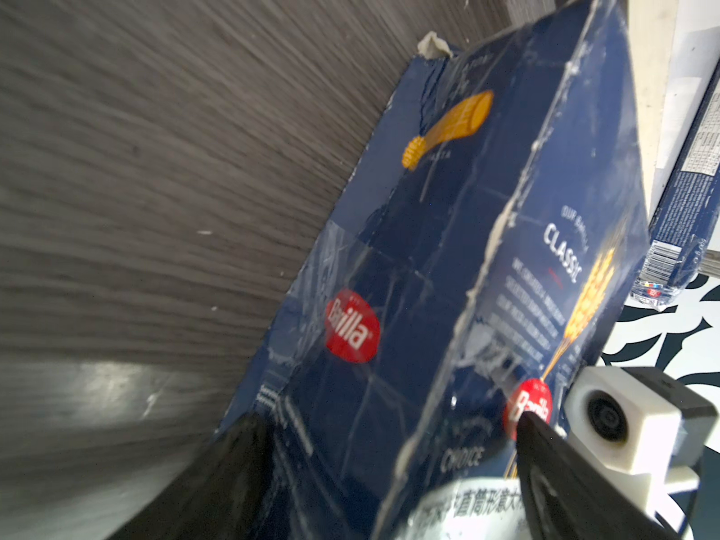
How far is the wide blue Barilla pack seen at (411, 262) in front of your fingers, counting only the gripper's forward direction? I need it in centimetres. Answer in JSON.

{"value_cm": 0.8}

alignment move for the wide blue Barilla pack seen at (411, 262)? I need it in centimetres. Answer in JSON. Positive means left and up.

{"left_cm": -0.7, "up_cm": 5.2}

